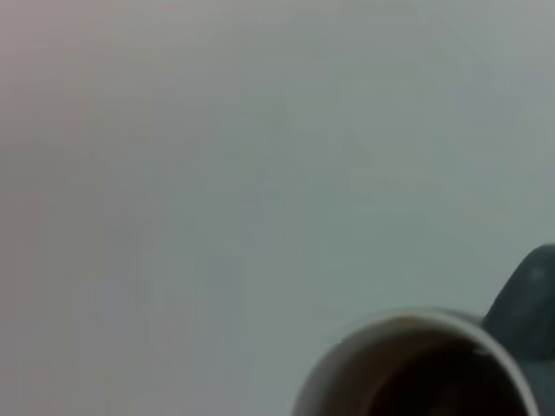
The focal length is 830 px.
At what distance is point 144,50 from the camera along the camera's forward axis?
1.405 ft

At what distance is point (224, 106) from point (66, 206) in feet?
0.32

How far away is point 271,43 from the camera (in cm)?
39.4

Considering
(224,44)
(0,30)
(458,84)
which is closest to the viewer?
(458,84)

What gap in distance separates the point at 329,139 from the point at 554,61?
99 millimetres

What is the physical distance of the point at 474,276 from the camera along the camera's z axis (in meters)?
0.32

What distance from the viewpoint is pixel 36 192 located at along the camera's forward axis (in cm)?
43.5

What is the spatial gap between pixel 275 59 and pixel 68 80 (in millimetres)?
121

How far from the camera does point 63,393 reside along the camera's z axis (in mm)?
395

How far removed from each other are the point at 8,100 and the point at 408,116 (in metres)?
0.23

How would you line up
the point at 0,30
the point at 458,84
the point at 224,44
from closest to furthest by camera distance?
the point at 458,84, the point at 224,44, the point at 0,30

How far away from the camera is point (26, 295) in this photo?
42.0cm

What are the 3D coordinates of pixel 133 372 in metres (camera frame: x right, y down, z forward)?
(-0.064, 0.074, 0.381)

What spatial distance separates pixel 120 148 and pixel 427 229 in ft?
0.54

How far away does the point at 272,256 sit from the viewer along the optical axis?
364 millimetres

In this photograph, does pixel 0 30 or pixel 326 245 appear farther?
pixel 0 30

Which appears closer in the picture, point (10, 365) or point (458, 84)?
point (458, 84)

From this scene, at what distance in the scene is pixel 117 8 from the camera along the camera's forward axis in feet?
1.46

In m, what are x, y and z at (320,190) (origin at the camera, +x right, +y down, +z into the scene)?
(0.019, -0.008, 0.361)

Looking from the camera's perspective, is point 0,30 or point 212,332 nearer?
point 212,332

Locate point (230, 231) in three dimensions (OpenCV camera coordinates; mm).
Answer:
(-21, 11, 377)

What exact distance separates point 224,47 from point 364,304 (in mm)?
148

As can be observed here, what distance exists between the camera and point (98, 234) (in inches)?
16.17
